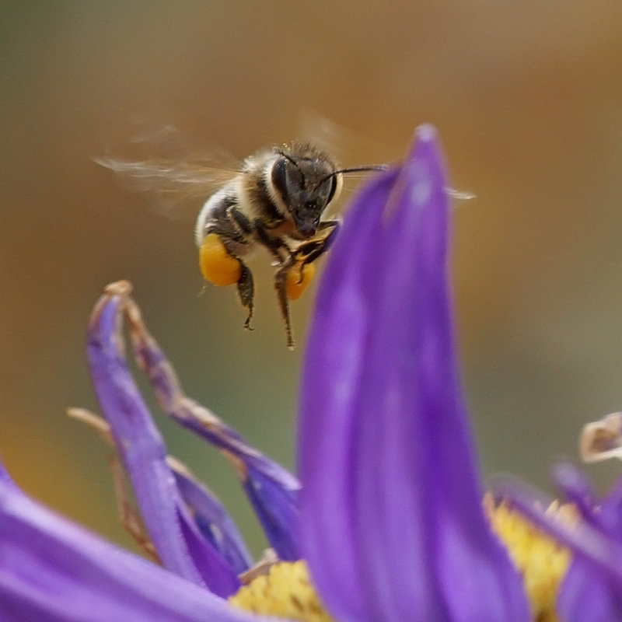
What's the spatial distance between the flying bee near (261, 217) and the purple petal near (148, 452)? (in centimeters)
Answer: 1.5
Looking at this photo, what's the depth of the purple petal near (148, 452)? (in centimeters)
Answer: 6.4
